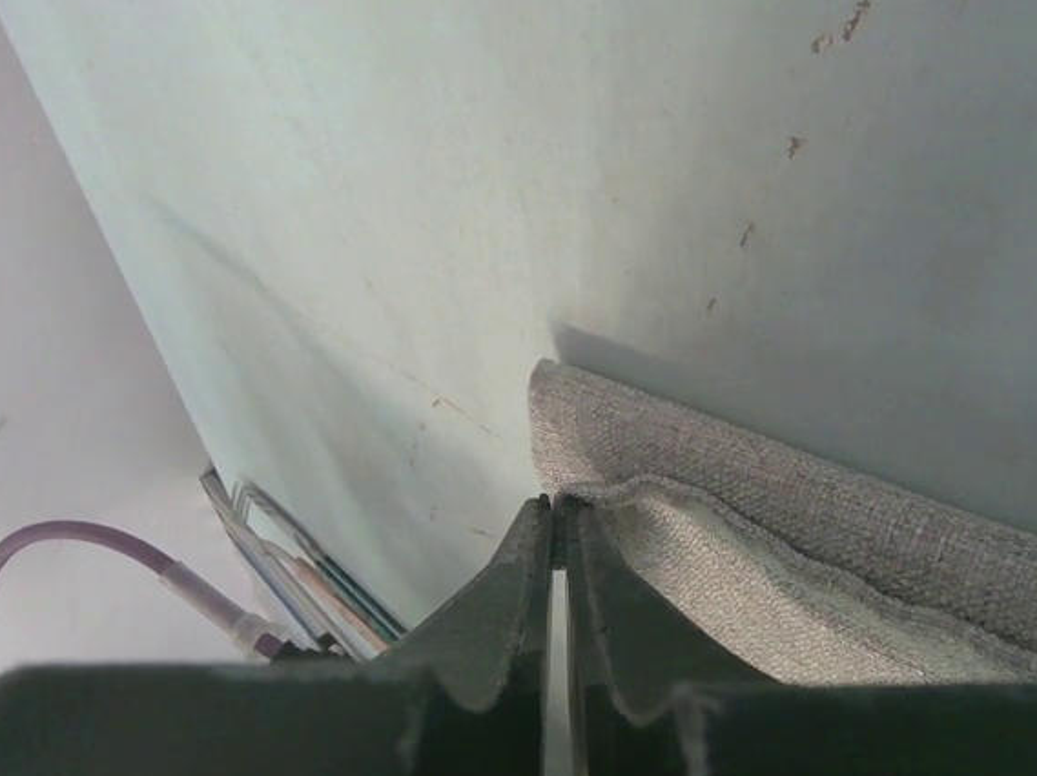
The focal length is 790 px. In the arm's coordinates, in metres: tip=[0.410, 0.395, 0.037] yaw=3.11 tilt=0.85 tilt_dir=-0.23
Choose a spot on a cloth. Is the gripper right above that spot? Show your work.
Cloth: pixel (848, 582)
Where the gripper would land: (604, 482)
Offset right in the image ~ 0.051 m
Offset up in the image ~ 0.021 m, after correcting for the viewing angle (in raw pixels, the point is below the landing spot)
Image right, in the arm's axes = (cos(yaw), sin(yaw)) = (cos(3.11), sin(3.11)) = (-1.000, 0.032)
Image up, in the arm's axes = (-sin(yaw), cos(yaw)) = (-0.032, -1.000)
Move = offset right * image right + offset up * image up = 0.051 * (-1.000, 0.032) + 0.021 * (-0.032, -1.000) = (-0.052, -0.019) m
Target = tip + move = (0.410, 0.395) + (-0.052, -0.019) = (0.358, 0.376) m
Length of the move = sqrt((-0.052)**2 + (-0.019)**2) = 0.055 m
Lined up (within 0.02 m)? 0.055 >= 0.02, so no
